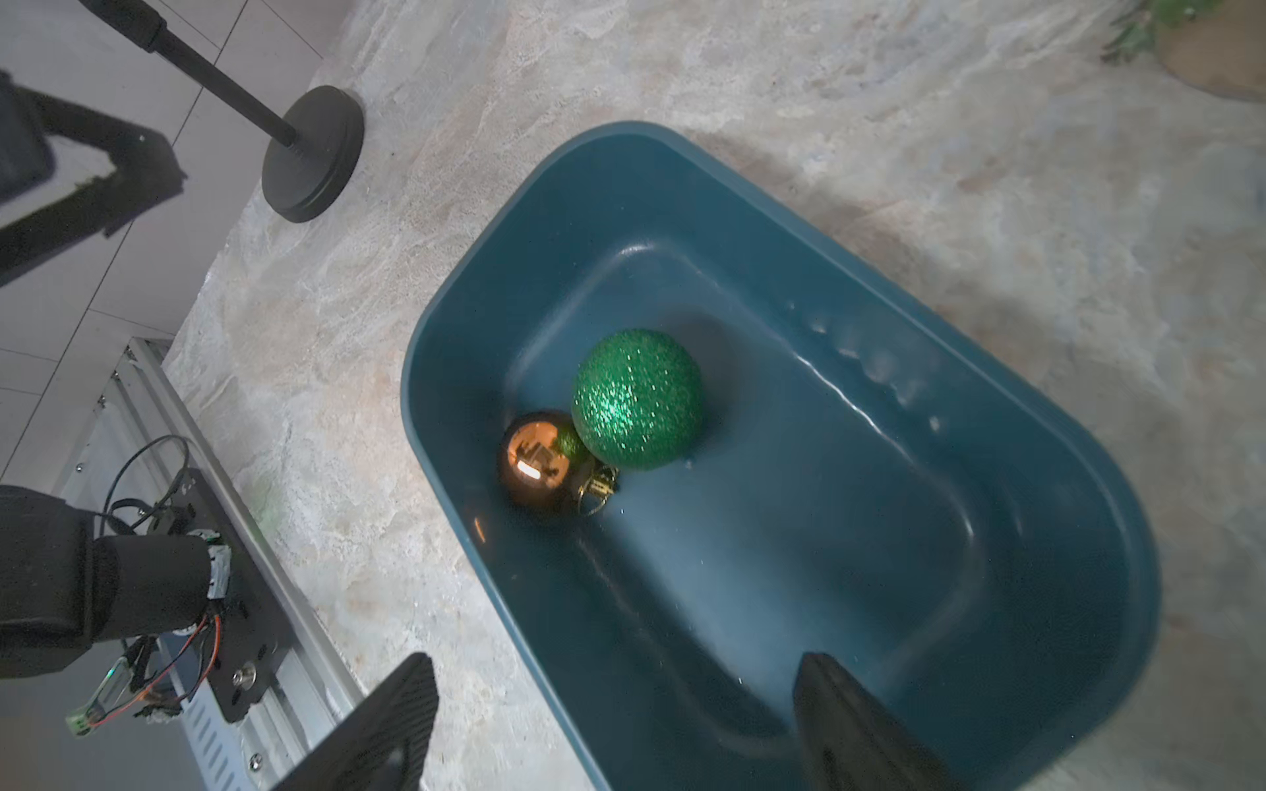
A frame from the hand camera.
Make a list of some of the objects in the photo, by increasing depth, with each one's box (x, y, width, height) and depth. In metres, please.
- green glitter ball: [572, 330, 132, 140]; 0.176 m
- teal plastic bin: [402, 123, 757, 668]; 0.182 m
- black round stand: [262, 86, 102, 137]; 0.386 m

